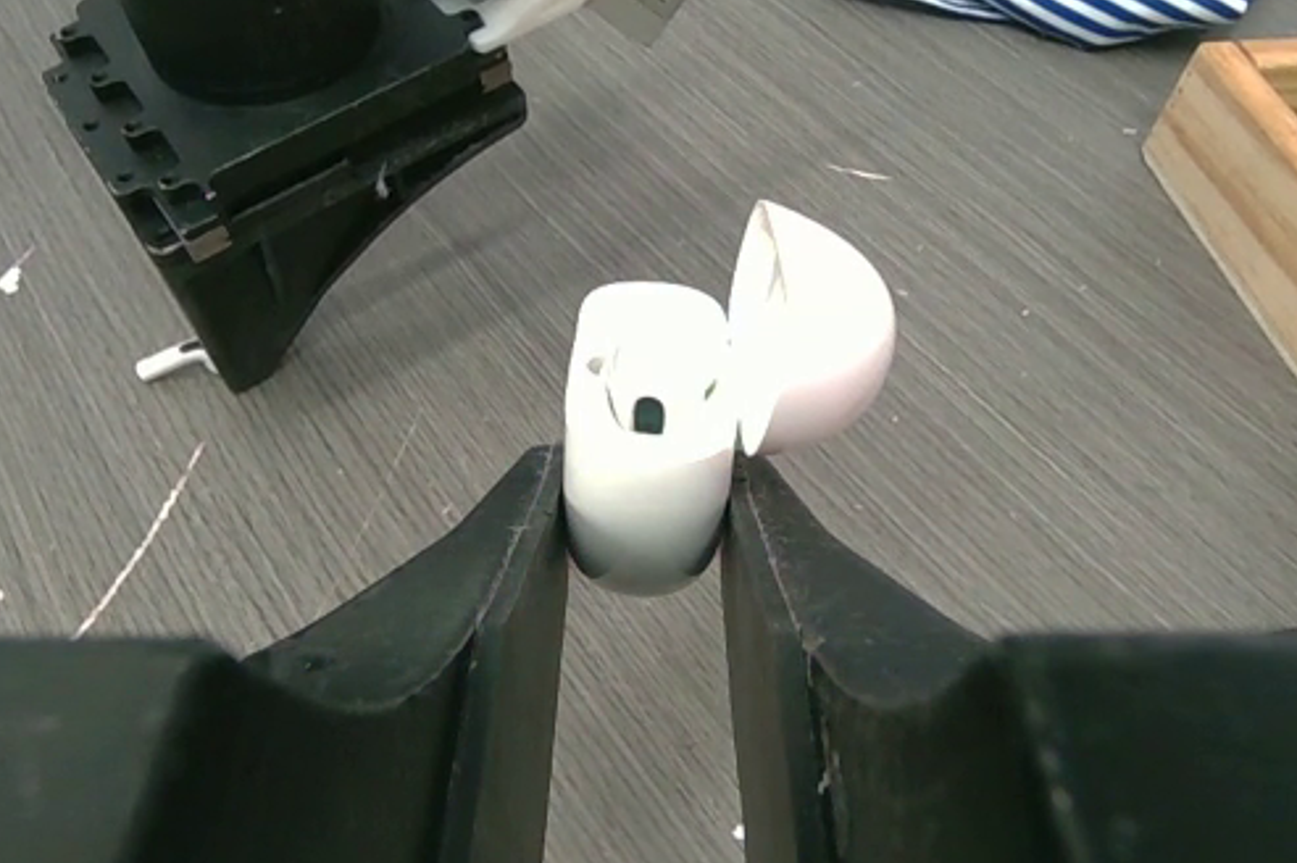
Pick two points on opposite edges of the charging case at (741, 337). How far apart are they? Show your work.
Physical size ≈ 4.8 cm
Edges: (565, 514), (841, 238)
Size in pixels = √((841 - 565)² + (514 - 238)²) = 390 px
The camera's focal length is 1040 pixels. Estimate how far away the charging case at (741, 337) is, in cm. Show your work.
Distance from the camera = focal length × physical size / size in pixels = 1040 × 4.8 / 390 = 12.8 cm
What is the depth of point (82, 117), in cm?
23.5
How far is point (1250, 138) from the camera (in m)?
0.349
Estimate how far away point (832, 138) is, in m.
0.402
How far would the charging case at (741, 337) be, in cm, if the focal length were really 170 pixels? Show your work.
Distance from the camera = focal length × physical size / size in pixels = 170 × 4.8 / 390 = 2.1 cm
